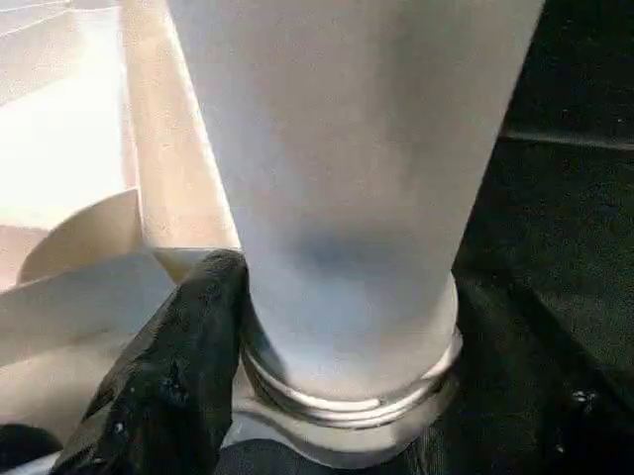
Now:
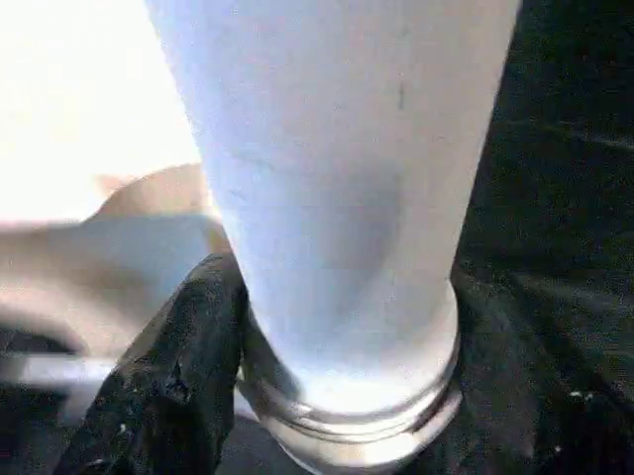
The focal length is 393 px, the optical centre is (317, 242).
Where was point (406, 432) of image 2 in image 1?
moved
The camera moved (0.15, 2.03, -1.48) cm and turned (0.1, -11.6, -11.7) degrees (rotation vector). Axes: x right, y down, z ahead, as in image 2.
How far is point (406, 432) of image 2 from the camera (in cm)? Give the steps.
Same point in image 1: it moved, so can't triangulate
Depth by eye ≈ 8.8 cm
